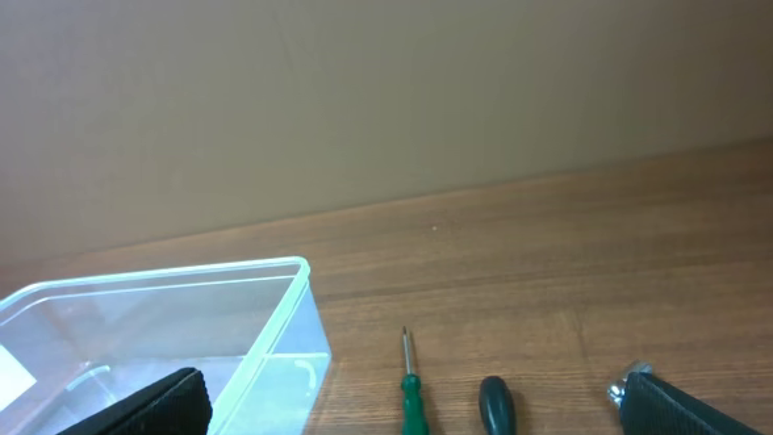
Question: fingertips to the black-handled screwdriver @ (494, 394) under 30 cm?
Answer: Yes.

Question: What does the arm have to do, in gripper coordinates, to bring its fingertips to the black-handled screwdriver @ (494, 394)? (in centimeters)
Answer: Right: 5.2 cm, down: 14.7 cm, forward: 14.6 cm.

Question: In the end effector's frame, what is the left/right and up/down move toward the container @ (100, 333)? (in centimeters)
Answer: Left: 31.2 cm, down: 18.8 cm.

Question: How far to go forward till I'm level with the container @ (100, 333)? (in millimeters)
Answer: 263 mm.

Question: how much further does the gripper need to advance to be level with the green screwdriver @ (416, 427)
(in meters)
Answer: 0.131 m.

